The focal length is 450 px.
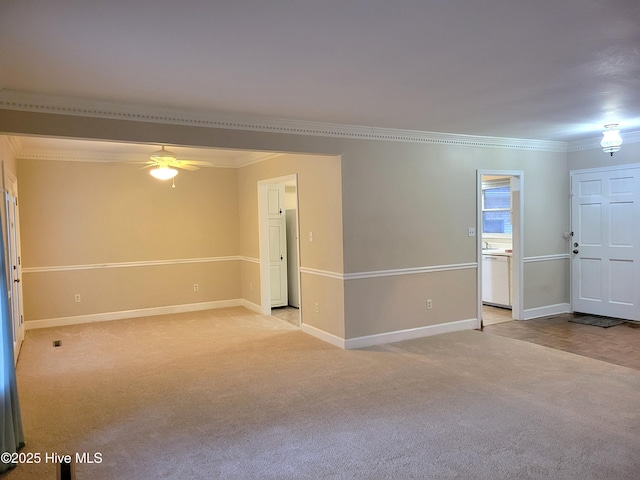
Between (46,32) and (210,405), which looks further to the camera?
(210,405)

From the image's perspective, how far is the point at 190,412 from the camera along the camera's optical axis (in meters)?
3.49

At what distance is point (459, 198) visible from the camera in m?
5.77

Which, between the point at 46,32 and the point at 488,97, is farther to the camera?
the point at 488,97

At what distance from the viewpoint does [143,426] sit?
129 inches

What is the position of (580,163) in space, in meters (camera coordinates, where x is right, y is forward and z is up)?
(3.74, 6.48, 1.10)

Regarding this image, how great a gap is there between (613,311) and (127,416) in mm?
6145

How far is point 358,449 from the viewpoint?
9.41ft

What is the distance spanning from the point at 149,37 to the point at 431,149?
3.89m

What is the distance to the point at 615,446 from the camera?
9.28 feet

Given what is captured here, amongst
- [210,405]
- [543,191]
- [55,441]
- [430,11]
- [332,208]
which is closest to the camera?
[430,11]

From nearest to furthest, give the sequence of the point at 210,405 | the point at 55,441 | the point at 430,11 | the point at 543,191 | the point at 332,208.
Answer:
the point at 430,11, the point at 55,441, the point at 210,405, the point at 332,208, the point at 543,191

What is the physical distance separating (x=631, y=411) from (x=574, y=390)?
0.46 m

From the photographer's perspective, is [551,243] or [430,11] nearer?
[430,11]

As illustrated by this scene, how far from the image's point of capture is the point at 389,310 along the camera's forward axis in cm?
536

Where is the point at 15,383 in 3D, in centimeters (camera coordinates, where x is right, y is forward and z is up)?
(-201, 298, -95)

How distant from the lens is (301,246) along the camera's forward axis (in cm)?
587

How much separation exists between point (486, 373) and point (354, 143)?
2.73 meters

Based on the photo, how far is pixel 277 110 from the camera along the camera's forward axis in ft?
13.5

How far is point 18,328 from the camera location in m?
5.30

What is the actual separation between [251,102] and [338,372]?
259cm

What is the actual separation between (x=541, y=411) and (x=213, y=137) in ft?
11.7

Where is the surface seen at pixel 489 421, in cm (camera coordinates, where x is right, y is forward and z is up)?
(121, 321, -129)
